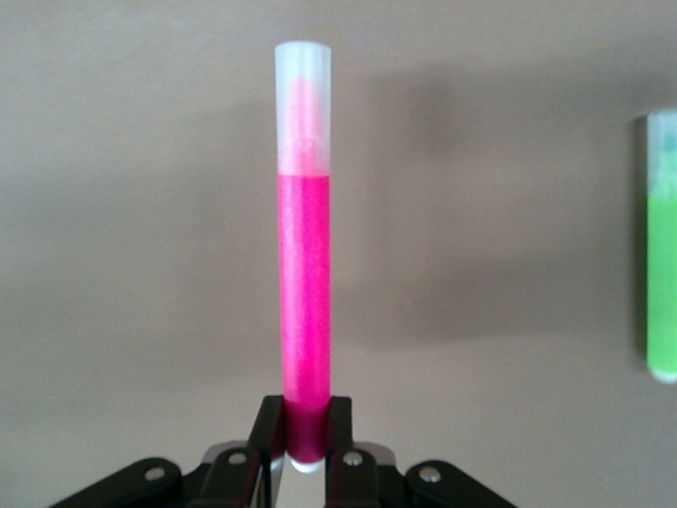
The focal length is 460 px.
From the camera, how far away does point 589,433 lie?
0.828 feet

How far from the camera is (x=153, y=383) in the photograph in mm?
263

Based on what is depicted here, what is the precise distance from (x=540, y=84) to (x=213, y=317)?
190 mm

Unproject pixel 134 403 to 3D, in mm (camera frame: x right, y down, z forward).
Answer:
(-121, 88, 270)

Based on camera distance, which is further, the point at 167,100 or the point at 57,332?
the point at 57,332

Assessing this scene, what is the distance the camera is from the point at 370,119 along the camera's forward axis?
200 mm

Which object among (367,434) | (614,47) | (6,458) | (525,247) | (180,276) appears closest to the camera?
(614,47)

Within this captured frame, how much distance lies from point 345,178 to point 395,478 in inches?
5.20

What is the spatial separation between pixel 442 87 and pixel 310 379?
5.15 inches

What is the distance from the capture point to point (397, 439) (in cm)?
26.5

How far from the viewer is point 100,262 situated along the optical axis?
237mm

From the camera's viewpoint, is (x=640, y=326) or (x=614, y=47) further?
(x=640, y=326)

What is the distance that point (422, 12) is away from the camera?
0.601 ft

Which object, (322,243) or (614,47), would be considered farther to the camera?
(614,47)

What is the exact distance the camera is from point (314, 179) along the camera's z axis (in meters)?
0.13

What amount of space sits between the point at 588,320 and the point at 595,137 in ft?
0.29

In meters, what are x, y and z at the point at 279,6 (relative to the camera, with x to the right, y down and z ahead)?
(-0.024, -0.100, 0.186)

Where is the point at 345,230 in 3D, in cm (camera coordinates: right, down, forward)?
(0.3, -1.1, 22.0)

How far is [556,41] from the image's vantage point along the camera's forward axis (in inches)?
7.20

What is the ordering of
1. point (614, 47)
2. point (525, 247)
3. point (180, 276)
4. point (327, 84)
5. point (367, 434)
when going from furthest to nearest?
point (367, 434), point (180, 276), point (525, 247), point (614, 47), point (327, 84)

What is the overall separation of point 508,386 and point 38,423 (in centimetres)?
28.1

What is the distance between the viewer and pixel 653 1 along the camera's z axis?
176 mm

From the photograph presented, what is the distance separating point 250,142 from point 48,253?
12.5 cm
